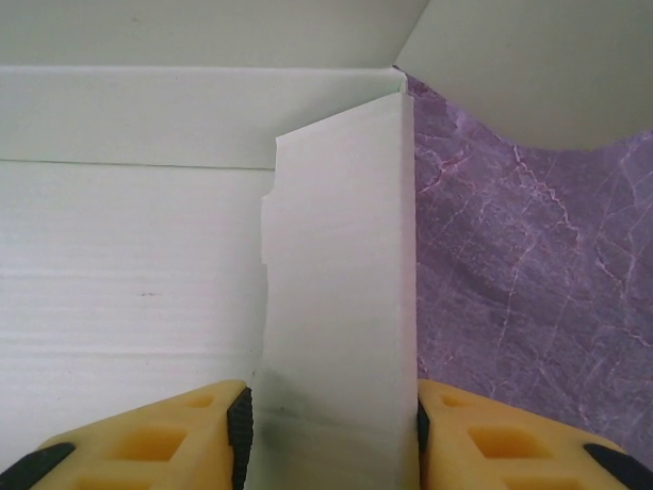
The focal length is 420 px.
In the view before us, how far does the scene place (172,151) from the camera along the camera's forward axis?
4.71 inches

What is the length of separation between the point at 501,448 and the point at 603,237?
3.99 inches

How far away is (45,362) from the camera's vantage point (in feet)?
0.414

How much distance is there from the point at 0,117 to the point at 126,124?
0.099 ft

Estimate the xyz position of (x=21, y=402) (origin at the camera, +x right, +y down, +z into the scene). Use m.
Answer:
(-0.093, 0.048, 0.125)

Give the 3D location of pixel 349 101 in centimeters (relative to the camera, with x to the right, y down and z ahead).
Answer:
(0.5, -3.2, 9.4)

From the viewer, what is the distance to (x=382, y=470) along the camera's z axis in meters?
0.075

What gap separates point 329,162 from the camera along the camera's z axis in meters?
0.096

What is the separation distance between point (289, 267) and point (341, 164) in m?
0.027

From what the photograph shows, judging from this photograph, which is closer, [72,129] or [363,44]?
[363,44]

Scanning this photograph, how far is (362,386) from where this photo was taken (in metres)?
0.080

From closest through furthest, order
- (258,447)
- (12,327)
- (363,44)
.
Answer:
(363,44)
(258,447)
(12,327)

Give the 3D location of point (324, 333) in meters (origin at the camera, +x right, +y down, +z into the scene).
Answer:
(0.000, 0.019, 0.089)

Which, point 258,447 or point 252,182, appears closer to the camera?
point 258,447

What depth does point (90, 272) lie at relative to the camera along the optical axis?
5.01 inches

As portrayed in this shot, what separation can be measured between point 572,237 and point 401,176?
0.088 m

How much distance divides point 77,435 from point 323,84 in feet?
0.260

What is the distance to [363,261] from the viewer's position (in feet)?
0.280

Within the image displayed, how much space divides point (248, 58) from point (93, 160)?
0.071 meters

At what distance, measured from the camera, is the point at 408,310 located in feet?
0.260

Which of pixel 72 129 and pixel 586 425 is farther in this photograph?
pixel 586 425

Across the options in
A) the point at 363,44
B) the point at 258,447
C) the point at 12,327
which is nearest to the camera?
the point at 363,44

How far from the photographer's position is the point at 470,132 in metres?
0.138
